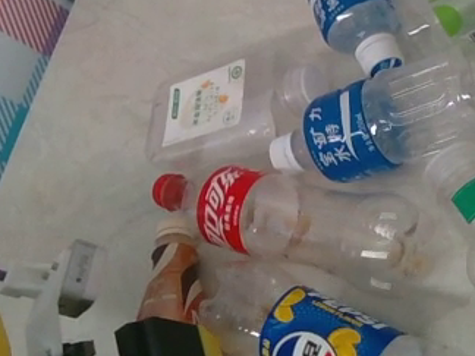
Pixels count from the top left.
**Question:** Can you confirm the jaws are lined up with the white lid @ (380, 47) to within 5.1 cm? Reply YES or NO.
**Answer:** NO.

**Question:** How far forward, along the gripper's axis, is the white lid @ (380, 47) from the tips of the jaws? No need to be exact.
**Answer:** About 32 cm.

**Question:** How far should the hand move laterally to line up with the blue-labelled bottle @ (386, 120)? No need to be exact.
**Answer:** Right: 6 cm.

**Question:** How much more forward travel do the fingers need to be level with the blue-labelled bottle @ (386, 120)? No need to be exact.
**Answer:** About 25 cm.

